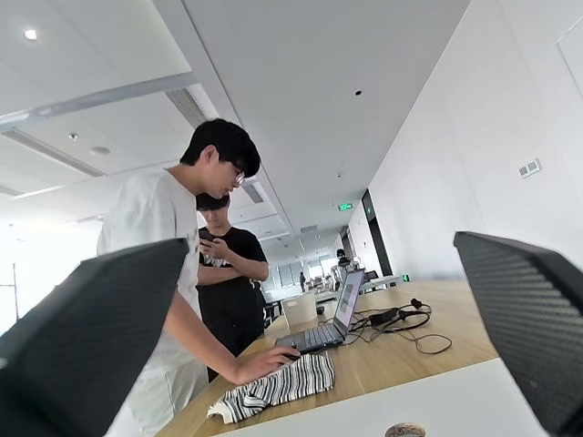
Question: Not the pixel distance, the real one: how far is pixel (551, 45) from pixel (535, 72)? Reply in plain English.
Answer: It comes to 0.4ft.

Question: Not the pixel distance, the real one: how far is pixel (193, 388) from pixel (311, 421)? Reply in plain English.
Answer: It comes to 1.6ft.

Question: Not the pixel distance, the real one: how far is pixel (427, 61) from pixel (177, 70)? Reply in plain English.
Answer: It comes to 5.7ft.

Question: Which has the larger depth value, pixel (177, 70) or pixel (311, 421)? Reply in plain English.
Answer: That's pixel (177, 70).

